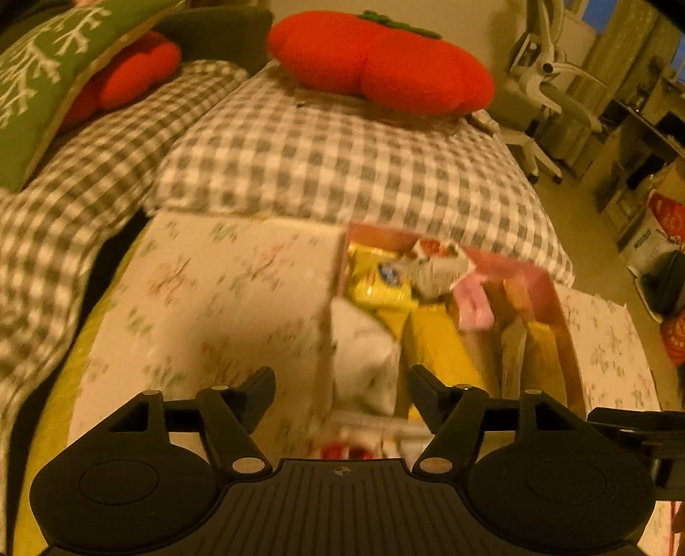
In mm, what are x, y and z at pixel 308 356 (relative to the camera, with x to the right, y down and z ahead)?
(-30, 52, 269)

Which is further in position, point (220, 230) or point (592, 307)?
point (592, 307)

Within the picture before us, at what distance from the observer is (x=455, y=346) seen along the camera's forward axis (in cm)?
24.1

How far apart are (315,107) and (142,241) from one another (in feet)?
0.971

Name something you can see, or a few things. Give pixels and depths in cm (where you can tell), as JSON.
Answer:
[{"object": "green cushion", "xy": [40, 81]}, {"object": "white office chair", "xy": [543, 86], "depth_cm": 103.5}, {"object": "small orange plush", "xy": [136, 71], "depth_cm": 32.3}, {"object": "large orange pumpkin-shaped pillow", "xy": [381, 64], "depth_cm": 31.8}, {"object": "floral cloth", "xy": [213, 300], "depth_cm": 27.8}]

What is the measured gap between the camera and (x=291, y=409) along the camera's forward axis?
0.240 metres

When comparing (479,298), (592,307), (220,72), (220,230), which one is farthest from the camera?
(220,72)

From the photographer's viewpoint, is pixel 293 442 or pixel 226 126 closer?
pixel 293 442

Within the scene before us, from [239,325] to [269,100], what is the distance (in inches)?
13.16

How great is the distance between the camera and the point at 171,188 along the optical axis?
302 mm

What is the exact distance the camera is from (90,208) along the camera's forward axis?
24.6 centimetres

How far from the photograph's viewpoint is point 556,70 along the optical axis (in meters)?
0.899

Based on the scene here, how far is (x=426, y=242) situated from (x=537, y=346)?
0.148 metres

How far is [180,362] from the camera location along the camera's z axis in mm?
238

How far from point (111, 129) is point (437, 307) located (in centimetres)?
47.2

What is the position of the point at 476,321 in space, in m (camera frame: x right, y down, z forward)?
(0.122, 0.024, 0.275)

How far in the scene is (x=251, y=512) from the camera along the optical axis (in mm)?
47

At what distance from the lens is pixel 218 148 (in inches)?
12.37
